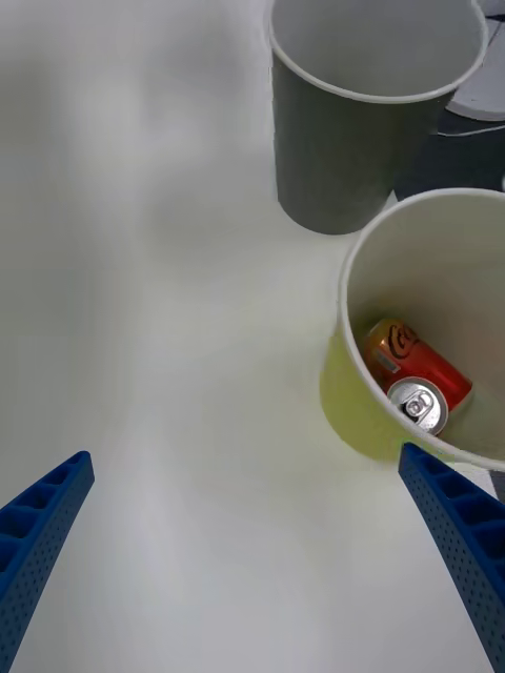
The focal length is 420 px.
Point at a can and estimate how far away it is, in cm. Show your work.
Position in the image: (423, 403)
Opposite edges: (400, 381), (445, 423)
Size in pixels = √((445 - 400)² + (423 - 381)²) = 62 px
True size ≈ 6.2 cm
Distance from the camera = focal length · true size / size in pixels = 420 · 6.2 / 62 = 42.0 cm
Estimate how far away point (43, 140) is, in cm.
65.0
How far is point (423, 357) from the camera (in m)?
0.447
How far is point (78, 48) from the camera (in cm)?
73.6
